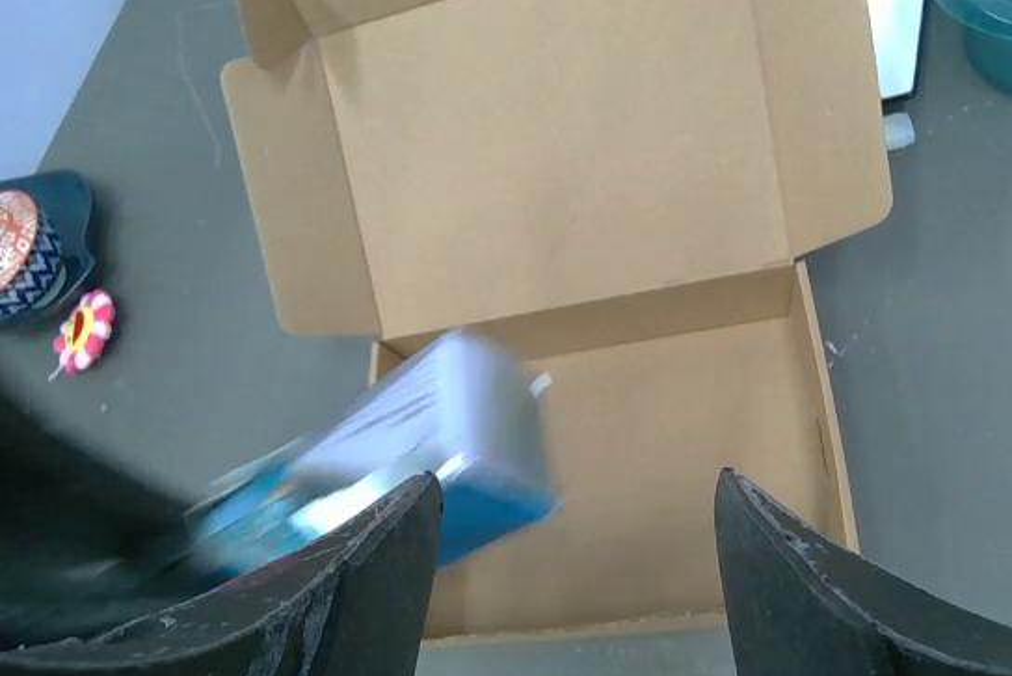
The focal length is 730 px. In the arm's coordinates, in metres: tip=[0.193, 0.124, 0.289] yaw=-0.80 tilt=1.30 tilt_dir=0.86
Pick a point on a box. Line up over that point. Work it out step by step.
Box: at (547, 142)
Going straight down, the gripper lands at: (728, 624)
Gap right in the image ~ -0.070 m
Gap up in the image ~ 0.249 m
Image right, in the arm's axes = (cos(yaw), sin(yaw)) = (cos(-0.80), sin(-0.80)) = (0.697, -0.717)
Image up, in the arm's axes = (-sin(yaw), cos(yaw)) = (0.717, 0.697)
Move = gap right * image right + gap up * image up = -0.070 * (0.697, -0.717) + 0.249 * (0.717, 0.697) = (0.130, 0.224) m
New position = tip + move = (0.193, 0.124) + (0.130, 0.224) = (0.323, 0.348) m
Distance to move = sqrt(0.130**2 + 0.224**2) = 0.259 m
Lined up already (within 0.02 m)? 0.259 >= 0.02, so no
